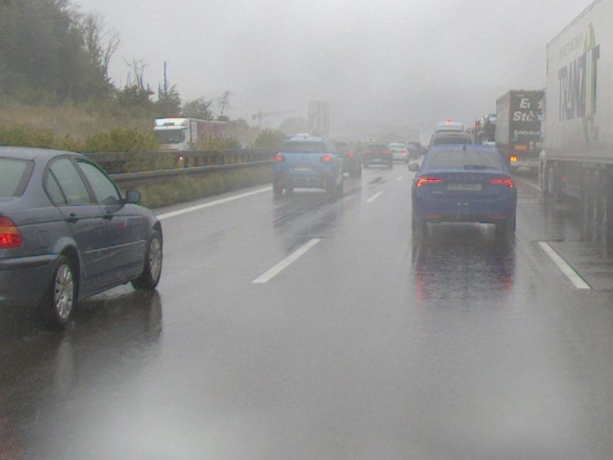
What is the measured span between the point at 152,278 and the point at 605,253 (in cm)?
787

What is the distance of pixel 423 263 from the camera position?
19396 millimetres

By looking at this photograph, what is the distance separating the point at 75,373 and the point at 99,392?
1.49 m

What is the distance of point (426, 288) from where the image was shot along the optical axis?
1917 cm

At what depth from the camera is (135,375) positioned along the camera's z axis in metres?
8.25

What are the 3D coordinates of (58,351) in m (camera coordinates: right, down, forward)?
(-1.76, 0.82, 9.17)

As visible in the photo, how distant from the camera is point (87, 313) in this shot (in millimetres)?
9227

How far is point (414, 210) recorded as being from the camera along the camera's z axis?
19.3 metres

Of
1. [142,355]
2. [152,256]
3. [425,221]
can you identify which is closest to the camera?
[142,355]

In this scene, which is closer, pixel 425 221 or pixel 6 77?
pixel 6 77

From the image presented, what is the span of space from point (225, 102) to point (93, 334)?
6640cm

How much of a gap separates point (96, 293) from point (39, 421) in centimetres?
103

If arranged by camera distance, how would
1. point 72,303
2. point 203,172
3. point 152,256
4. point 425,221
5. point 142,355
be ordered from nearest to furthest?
1. point 142,355
2. point 72,303
3. point 152,256
4. point 425,221
5. point 203,172

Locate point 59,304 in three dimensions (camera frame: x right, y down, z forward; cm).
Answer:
(-178, 50, 928)

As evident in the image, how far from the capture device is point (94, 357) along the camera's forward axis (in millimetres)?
9203

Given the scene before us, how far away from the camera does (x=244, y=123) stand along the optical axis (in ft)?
249

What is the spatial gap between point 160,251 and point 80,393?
5.20 metres

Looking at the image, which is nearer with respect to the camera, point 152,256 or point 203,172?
point 152,256

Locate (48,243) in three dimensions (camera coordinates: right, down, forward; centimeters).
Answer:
(-183, 8, 915)

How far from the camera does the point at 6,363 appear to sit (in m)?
9.15

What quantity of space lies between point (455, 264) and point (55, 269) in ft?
34.7

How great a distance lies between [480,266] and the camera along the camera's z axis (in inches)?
755

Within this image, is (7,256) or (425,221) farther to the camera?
(425,221)
